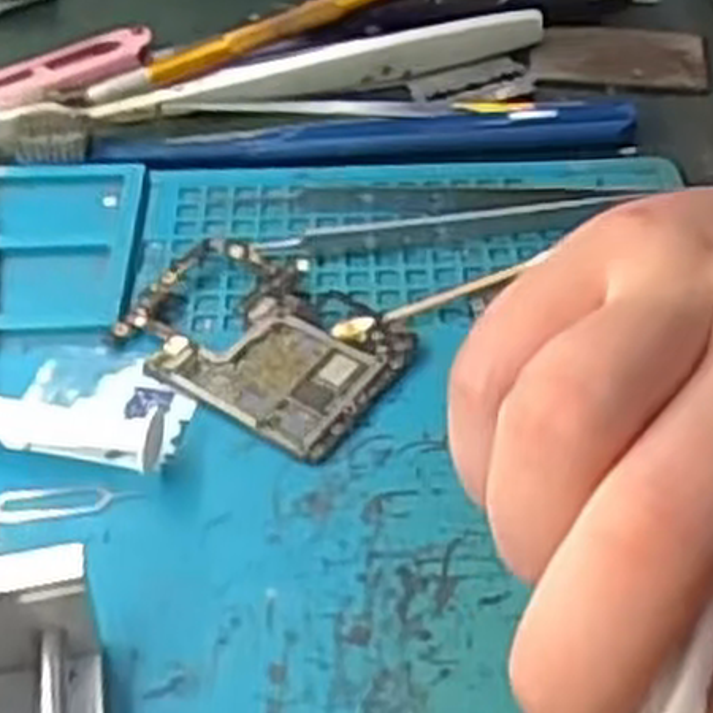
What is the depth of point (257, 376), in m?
0.31
